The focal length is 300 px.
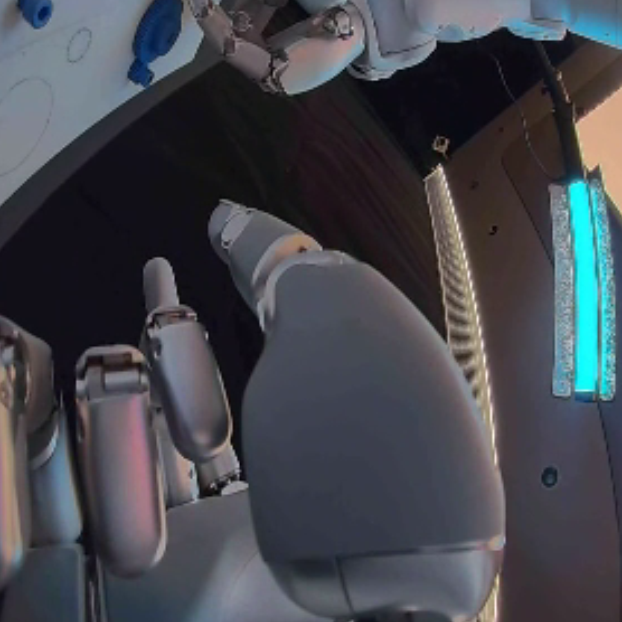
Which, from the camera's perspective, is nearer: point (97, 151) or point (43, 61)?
point (43, 61)

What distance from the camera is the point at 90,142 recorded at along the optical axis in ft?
0.902

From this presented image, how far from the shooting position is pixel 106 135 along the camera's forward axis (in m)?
0.301

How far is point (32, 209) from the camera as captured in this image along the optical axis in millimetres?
214

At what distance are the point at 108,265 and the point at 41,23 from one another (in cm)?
25.7

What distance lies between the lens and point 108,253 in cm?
29.6

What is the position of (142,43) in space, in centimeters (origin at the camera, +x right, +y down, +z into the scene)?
(-13.8, -19.2, 19.7)

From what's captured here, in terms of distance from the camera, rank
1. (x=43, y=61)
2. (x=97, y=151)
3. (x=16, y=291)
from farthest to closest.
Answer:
(x=97, y=151), (x=16, y=291), (x=43, y=61)

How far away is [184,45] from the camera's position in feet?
1.007

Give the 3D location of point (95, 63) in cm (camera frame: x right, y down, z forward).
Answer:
(-16.2, -16.2, 16.7)

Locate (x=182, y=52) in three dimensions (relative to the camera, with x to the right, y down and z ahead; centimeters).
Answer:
(-15.5, -27.5, 31.5)

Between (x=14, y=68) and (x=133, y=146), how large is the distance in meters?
0.267

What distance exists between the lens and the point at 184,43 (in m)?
0.303

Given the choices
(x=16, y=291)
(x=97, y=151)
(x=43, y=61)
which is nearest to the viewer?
(x=43, y=61)

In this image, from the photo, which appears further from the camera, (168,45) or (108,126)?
(108,126)

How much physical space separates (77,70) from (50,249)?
160 mm

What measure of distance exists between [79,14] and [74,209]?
19.9cm

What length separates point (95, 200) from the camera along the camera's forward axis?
286 mm

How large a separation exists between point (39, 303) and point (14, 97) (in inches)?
6.97

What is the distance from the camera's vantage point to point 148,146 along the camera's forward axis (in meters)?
0.364

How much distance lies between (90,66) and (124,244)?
0.188 metres

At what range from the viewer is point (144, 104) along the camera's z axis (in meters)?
0.356
